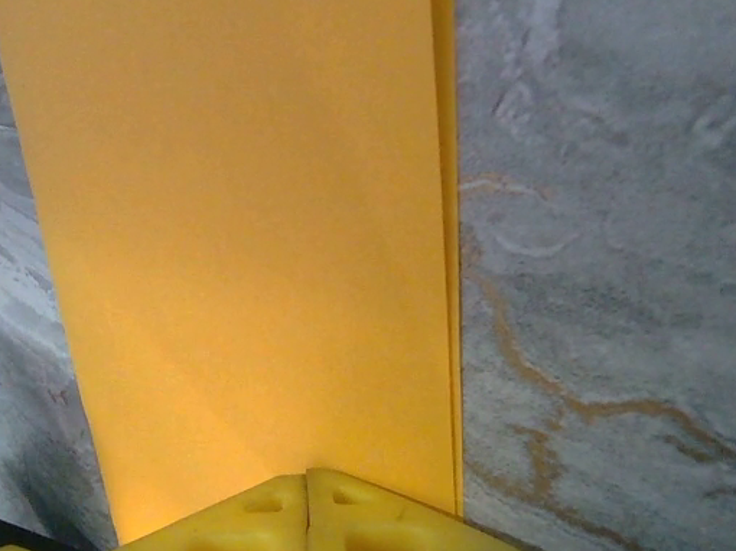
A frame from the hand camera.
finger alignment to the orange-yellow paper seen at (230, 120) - 0.012 m left, 0.058 m up
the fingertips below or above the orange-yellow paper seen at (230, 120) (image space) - below
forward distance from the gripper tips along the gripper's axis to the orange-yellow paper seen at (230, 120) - 0.019 m
